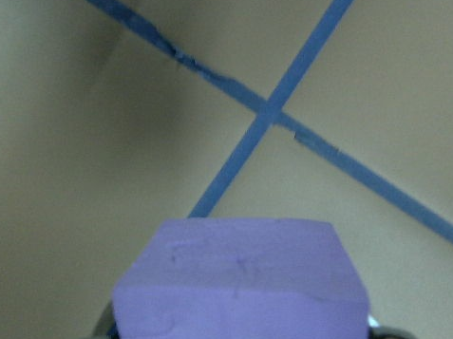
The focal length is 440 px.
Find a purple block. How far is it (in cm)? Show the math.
Pixel: (238, 296)
Edge pixels: (113, 295), (367, 295)
Apparent size = 367 - 113 = 254 px
Physical size: about 6.4 cm
Distance from the camera = focal length * physical size / apparent size = 440 * 6.4 / 254 = 11.1 cm
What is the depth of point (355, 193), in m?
0.263
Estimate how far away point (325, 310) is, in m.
0.109
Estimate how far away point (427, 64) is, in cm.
25.5
